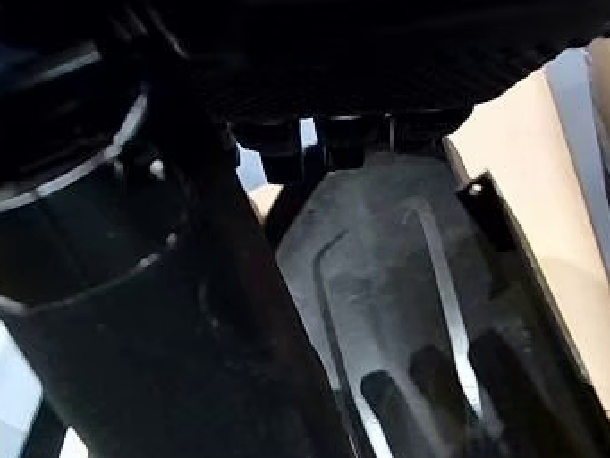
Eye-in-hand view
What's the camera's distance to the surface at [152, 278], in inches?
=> 2.1 in
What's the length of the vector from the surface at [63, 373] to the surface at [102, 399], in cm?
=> 0.5 cm
